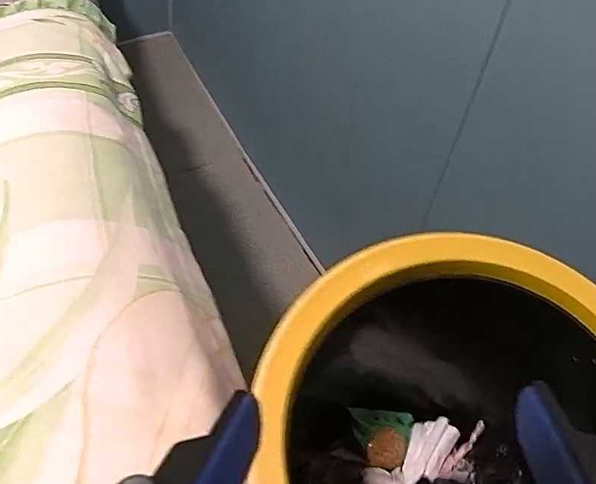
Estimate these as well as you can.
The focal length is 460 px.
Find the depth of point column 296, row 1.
Estimated at 72.3 cm.
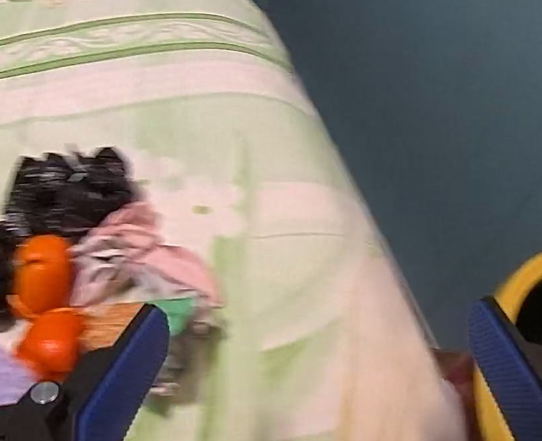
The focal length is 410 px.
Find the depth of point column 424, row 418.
Estimated at 25.2 cm.
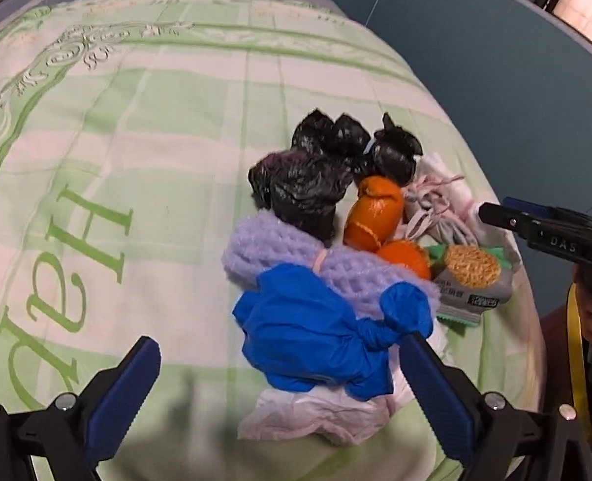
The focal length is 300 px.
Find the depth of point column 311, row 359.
Estimated at 12.4 cm.
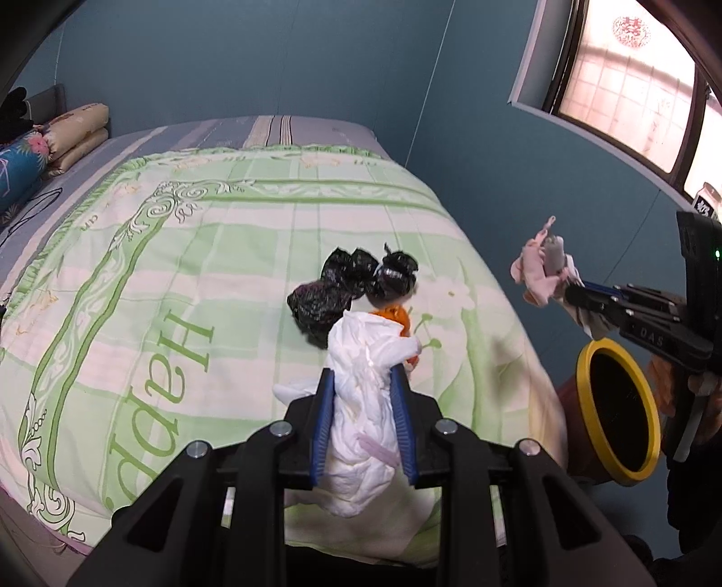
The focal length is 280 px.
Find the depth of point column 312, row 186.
Estimated at 53.8 cm.
